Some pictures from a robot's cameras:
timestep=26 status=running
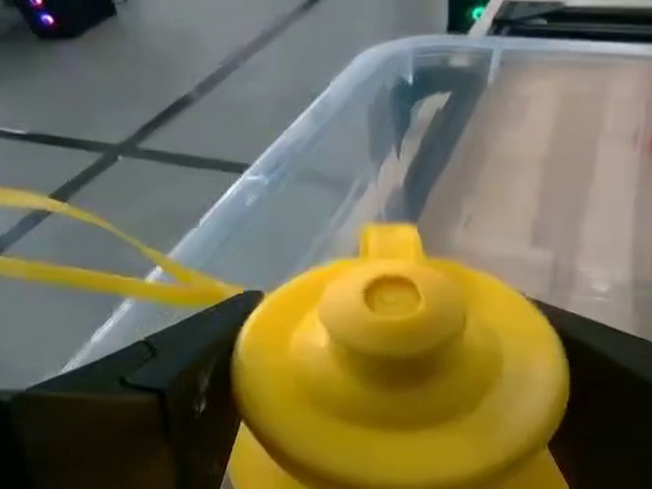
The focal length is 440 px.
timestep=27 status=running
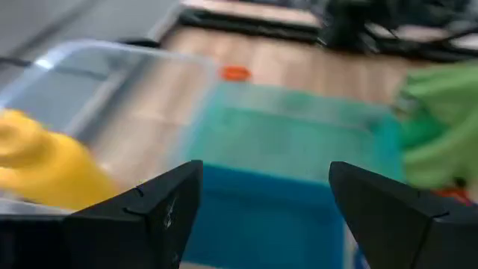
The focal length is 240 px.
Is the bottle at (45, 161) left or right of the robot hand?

left

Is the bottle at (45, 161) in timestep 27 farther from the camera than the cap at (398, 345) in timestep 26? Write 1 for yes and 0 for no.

1

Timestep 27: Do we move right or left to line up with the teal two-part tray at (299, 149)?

right

